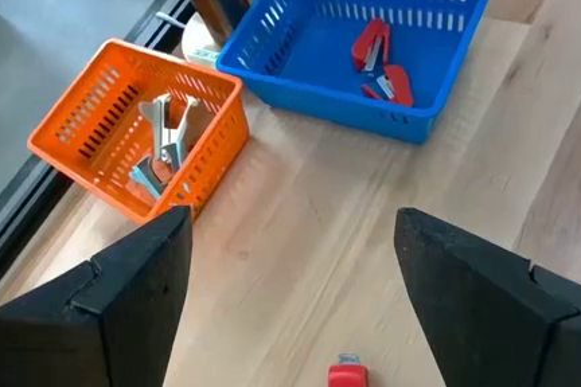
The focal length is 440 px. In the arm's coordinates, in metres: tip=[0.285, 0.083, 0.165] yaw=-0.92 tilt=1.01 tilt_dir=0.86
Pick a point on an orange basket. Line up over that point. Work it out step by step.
Orange basket: at (93, 137)
Going straight down, the gripper lands at: (371, 362)
Gap right in the image ≈ -0.205 m
Gap up in the image ≈ 0.188 m
Image right, in the arm's axes = (cos(yaw), sin(yaw)) = (cos(-0.92), sin(-0.92)) = (0.606, -0.796)
Image up, in the arm's axes = (-sin(yaw), cos(yaw)) = (0.796, 0.606)
Move = gap right × image right + gap up × image up = -0.205 × (0.606, -0.796) + 0.188 × (0.796, 0.606) = (0.025, 0.277) m
Goal = tip + move = (0.285, 0.083) + (0.025, 0.277) = (0.310, 0.360) m
Length of the move = √(0.025² + 0.277²) = 0.278 m
Lined up before the move (within 0.02 m)? 0.278 ≥ 0.02, so no
